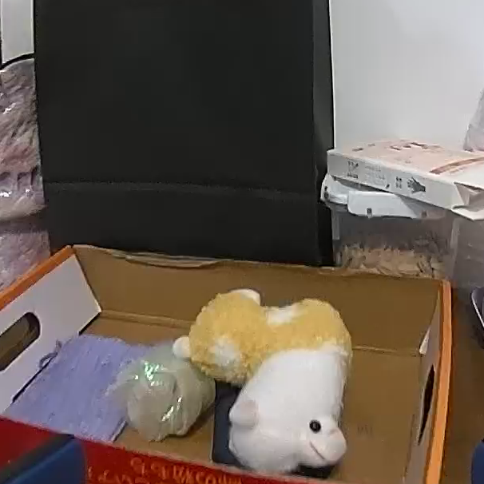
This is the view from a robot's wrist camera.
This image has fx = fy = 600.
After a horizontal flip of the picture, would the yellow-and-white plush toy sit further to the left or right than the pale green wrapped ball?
Left.

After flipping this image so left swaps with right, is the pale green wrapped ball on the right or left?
Right.

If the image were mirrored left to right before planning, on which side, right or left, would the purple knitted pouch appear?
Right.

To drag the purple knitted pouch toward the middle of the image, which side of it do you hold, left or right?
Right.

